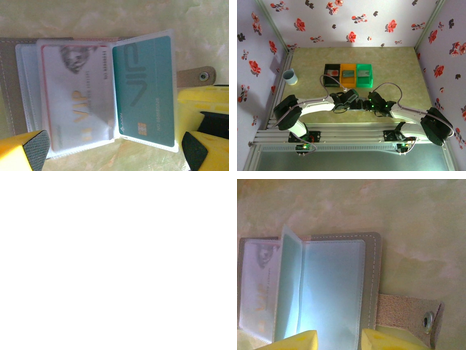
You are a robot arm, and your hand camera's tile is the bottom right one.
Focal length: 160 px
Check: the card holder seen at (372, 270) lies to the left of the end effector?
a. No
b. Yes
a. No

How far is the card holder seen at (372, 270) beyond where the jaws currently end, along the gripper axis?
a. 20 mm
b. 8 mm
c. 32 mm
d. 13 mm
c. 32 mm

